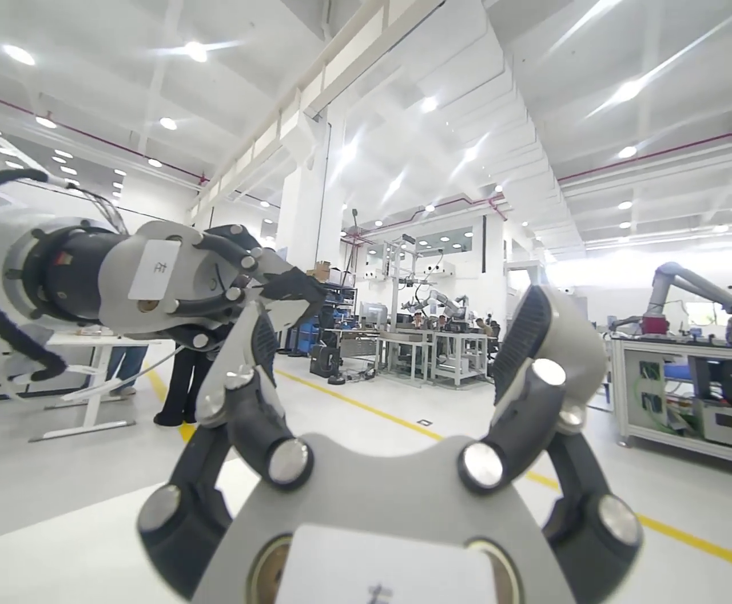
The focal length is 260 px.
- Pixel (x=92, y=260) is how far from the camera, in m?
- 0.15 meters
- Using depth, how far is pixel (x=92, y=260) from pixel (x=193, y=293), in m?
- 0.06 meters
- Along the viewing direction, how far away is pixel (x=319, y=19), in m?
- 2.96 meters
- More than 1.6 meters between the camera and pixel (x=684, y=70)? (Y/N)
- Y
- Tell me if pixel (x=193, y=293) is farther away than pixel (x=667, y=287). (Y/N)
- N
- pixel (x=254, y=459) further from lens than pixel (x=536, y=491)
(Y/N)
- N
